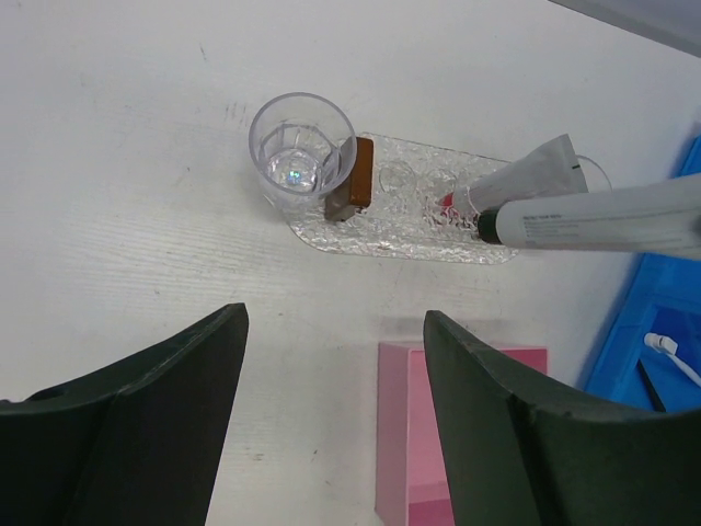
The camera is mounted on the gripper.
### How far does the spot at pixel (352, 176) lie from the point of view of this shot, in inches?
14.0 inches

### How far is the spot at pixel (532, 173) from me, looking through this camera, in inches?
13.3 inches

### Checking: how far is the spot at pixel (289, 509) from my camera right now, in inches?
15.5 inches

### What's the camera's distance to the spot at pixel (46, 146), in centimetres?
35.9 centimetres

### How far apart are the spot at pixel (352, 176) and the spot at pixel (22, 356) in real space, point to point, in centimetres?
30.2 centimetres

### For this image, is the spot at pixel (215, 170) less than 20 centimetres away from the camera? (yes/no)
No

